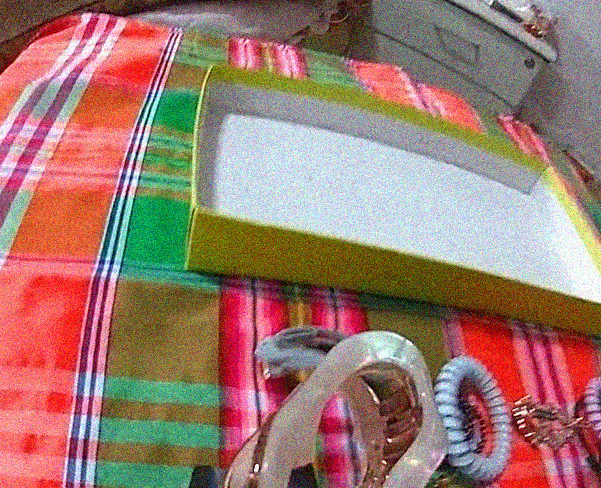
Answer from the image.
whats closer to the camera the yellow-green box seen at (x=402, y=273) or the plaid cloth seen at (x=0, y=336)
The plaid cloth is nearer.
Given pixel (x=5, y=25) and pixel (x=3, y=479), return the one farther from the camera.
Pixel (x=5, y=25) is farther.
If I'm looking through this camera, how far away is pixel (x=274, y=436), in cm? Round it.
It's roughly 10 centimeters from the lens.
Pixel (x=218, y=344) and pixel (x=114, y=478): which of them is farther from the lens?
Pixel (x=218, y=344) is more distant.
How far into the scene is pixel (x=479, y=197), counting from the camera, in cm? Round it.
It's about 32 centimeters away.
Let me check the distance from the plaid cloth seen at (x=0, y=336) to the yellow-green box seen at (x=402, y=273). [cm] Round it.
They're about 17 centimeters apart.
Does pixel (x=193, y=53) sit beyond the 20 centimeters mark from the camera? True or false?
True.
